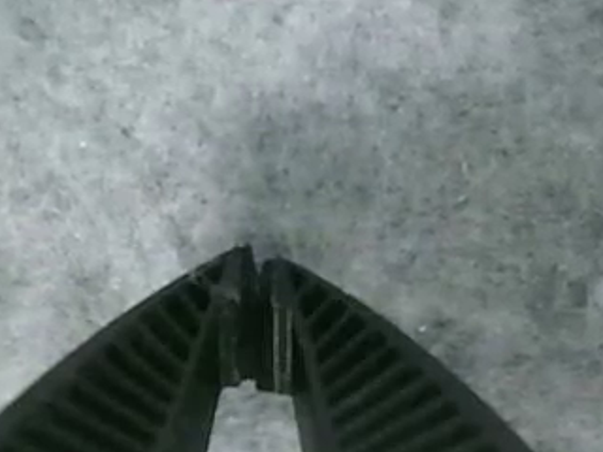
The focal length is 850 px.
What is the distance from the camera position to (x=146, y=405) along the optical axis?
97 millimetres

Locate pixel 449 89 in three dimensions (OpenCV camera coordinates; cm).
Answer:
(2.2, -2.0, 12.2)

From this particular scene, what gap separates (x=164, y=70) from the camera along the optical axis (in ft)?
0.403

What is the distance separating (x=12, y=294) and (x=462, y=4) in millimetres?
79

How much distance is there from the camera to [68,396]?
95 millimetres

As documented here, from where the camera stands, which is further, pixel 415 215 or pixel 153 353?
pixel 415 215

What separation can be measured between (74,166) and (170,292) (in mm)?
27

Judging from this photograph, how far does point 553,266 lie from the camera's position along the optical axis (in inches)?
4.97

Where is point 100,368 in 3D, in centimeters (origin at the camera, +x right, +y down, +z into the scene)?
(-2.3, 1.6, 10.0)

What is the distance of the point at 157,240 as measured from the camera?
5.04 inches

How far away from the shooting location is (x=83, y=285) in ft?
0.426

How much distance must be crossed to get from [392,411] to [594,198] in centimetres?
4.9

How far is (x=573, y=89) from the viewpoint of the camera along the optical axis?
121 millimetres

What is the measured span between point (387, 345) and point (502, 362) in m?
0.031

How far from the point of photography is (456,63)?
0.121 metres

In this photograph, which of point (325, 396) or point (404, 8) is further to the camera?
point (404, 8)

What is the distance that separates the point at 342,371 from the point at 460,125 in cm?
4.2

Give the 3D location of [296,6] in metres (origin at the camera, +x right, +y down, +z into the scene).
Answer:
(-0.001, -0.032, 0.120)

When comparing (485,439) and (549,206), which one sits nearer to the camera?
(485,439)

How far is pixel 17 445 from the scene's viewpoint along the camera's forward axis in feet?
0.290
